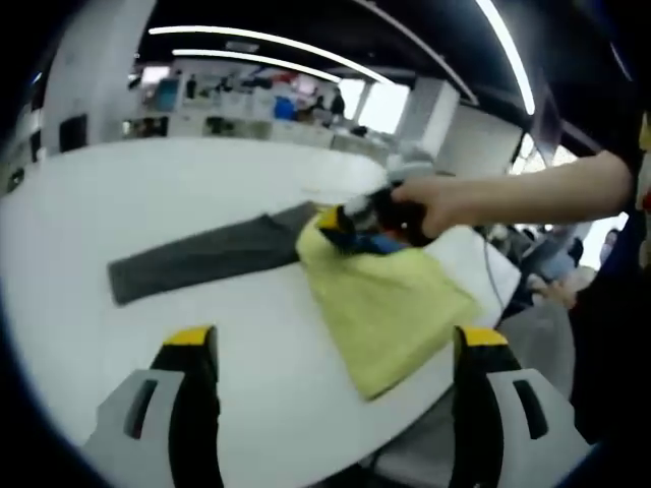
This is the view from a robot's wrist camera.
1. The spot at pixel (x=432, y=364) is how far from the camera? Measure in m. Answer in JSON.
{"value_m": 0.250}
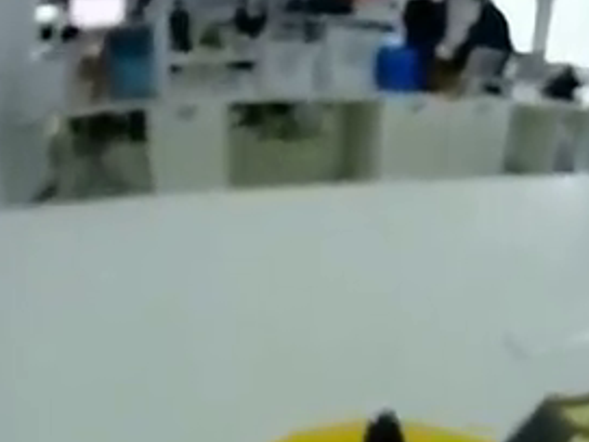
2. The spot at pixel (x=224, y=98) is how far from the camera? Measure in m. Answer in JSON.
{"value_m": 2.168}
